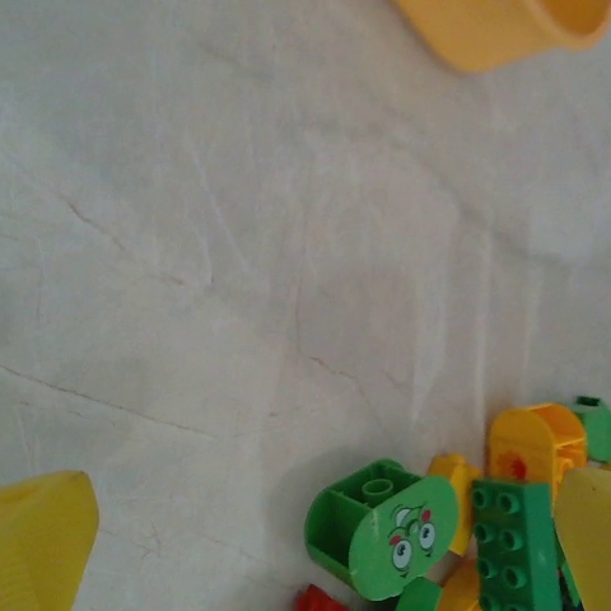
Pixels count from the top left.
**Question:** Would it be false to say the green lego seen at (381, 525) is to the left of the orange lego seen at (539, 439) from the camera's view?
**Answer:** No.

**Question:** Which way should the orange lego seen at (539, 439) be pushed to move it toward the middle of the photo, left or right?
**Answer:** Left.

